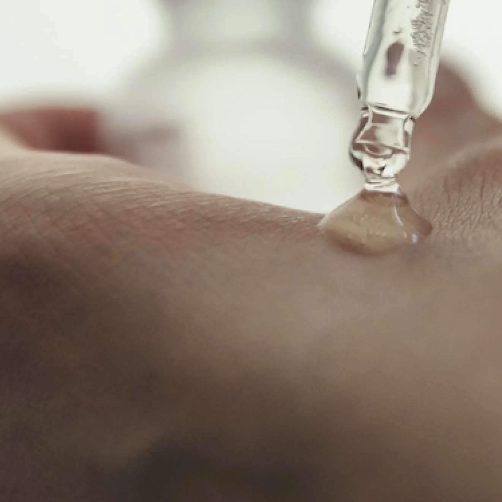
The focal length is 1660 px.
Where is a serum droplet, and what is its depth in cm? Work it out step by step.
Pixel: (375, 224)
Edges: (321, 225), (430, 223)
Span in the image = sqrt((430 - 321)^2 + (225 - 223)^2) = 109 px
Real span: about 1.0 cm
Depth = focal length * real span / span in the image = 1660 * 1.0 / 109 = 15.2 cm
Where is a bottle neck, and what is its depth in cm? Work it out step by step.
Pixel: (237, 14)
Edges: (167, 15), (309, 13)
Span in the image = sqrt((309 - 167)^2 + (15 - 13)^2) = 142 px
Real span: about 2.0 cm
Depth = focal length * real span / span in the image = 1660 * 2.0 / 142 = 23.4 cm
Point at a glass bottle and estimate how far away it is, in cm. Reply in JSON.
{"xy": [241, 61], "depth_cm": 22.2}
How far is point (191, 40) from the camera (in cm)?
22.7
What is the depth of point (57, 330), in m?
0.155
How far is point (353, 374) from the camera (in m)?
0.145
